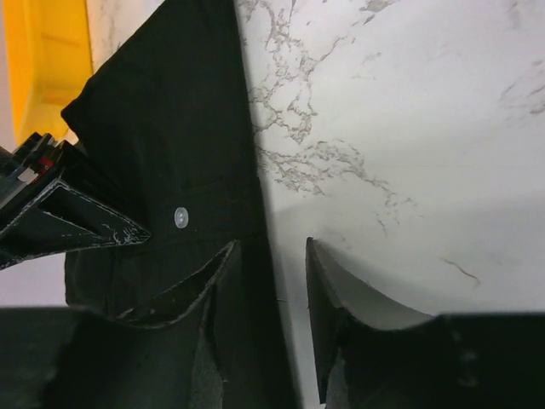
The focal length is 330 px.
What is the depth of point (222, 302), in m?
0.099
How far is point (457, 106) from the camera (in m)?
0.105
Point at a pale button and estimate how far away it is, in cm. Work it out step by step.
Position in the image: (180, 217)
Endpoints: (181, 207), (181, 228)
Size in the image = 228 - 207 = 21 px
True size: about 1.4 cm
Depth = focal length * true size / size in the image = 330 * 1.4 / 21 = 22.0 cm
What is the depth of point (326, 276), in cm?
10.0
